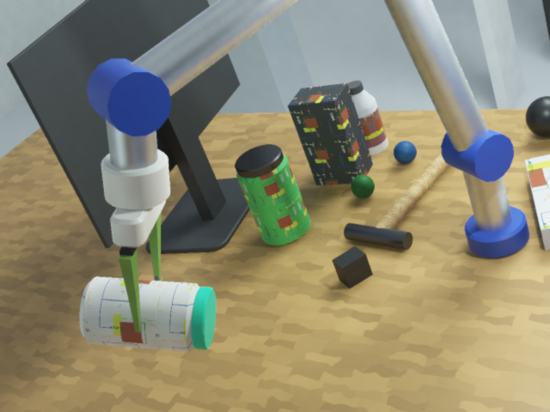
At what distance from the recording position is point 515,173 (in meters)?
1.358

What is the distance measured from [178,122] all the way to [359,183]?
0.321m

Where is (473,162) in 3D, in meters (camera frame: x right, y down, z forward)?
(0.256, -0.056, 1.117)

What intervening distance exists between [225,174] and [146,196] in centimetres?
79.5

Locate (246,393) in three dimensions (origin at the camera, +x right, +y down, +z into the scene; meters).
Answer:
(-0.038, 0.248, 1.142)

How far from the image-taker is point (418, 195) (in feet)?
4.493

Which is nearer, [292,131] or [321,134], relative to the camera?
[321,134]

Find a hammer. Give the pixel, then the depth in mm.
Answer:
[397,213], 1336 mm

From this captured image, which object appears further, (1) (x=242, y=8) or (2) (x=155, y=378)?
(2) (x=155, y=378)

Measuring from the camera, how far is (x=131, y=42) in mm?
1397

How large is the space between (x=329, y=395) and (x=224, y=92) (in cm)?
73.4

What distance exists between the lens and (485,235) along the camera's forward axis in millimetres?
1194

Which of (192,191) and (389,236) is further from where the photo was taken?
(192,191)

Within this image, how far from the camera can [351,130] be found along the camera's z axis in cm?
145.5

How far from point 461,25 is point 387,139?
2.454m

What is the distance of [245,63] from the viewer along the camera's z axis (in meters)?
3.332

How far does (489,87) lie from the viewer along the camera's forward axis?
10.735ft

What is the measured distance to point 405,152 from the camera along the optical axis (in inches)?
57.76
